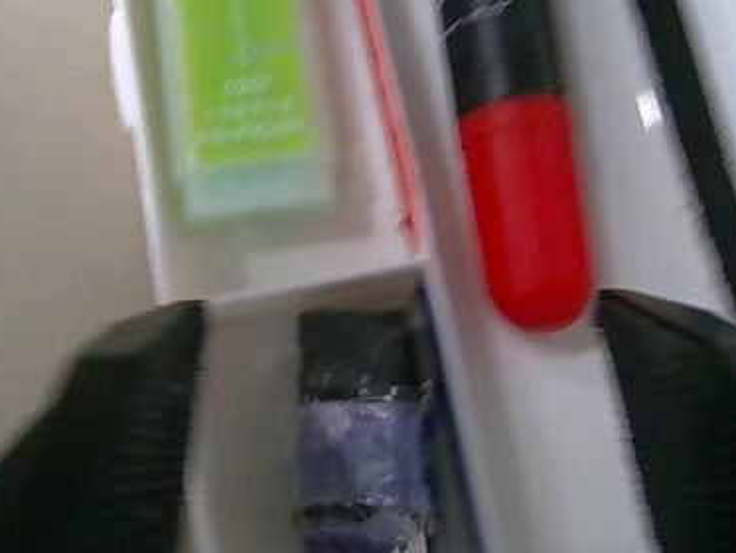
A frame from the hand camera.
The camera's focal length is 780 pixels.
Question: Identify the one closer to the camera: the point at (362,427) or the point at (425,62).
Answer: The point at (362,427).

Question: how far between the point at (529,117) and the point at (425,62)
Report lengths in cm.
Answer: 2.5 cm.

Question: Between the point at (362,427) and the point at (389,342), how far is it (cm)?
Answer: 1.4 cm.

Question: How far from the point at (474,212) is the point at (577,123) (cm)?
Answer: 2.6 cm.

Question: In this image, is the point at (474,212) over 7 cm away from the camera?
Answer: Yes.

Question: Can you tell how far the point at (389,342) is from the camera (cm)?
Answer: 12.3 cm.

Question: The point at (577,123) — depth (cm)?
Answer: 14.1 cm.

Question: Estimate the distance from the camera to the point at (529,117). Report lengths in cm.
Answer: 12.9 cm.

